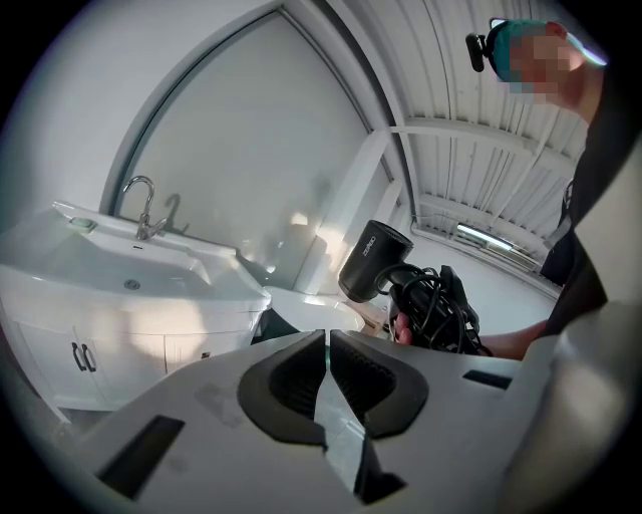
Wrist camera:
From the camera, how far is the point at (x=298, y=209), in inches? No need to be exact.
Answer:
49
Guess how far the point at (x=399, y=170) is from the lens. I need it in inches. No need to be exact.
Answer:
76
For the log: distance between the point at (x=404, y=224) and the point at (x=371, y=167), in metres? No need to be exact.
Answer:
2.16
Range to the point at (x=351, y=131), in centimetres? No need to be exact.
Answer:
127
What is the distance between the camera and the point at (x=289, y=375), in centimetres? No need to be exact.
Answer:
7
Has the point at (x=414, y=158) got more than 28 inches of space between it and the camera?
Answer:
Yes.
